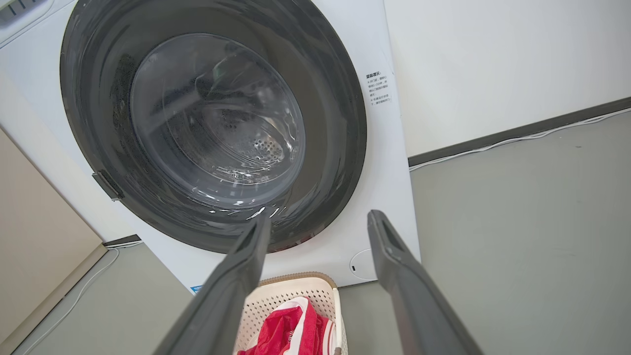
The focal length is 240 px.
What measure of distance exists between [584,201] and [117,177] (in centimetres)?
109.9

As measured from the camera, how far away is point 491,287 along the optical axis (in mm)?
518

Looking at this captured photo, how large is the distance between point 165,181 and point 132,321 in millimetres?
577

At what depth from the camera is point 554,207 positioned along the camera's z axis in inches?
24.77

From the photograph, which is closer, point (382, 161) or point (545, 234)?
point (382, 161)

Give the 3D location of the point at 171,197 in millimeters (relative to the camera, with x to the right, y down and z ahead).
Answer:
(-280, 39, 465)

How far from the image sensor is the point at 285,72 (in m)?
0.324

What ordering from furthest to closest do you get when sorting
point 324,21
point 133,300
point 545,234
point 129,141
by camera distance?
point 133,300, point 545,234, point 129,141, point 324,21

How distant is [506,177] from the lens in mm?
775

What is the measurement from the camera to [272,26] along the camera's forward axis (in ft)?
0.956

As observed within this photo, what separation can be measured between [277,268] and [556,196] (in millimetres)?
788

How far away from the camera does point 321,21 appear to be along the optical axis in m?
0.288

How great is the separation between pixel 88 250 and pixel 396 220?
1.368 metres

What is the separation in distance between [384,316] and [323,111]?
471 millimetres

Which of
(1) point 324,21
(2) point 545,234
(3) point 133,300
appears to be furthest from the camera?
(3) point 133,300

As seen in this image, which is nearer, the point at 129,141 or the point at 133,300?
the point at 129,141

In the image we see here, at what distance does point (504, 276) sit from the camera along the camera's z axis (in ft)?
1.730

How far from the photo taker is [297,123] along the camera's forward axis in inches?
15.01

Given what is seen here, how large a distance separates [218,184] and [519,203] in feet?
2.639

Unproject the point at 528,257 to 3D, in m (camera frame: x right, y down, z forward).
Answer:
(0.496, 0.186, 0.547)

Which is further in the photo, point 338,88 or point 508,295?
point 508,295

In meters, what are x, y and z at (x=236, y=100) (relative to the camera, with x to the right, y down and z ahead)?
(-0.136, -0.132, 0.412)

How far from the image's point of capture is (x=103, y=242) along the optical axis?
1186mm
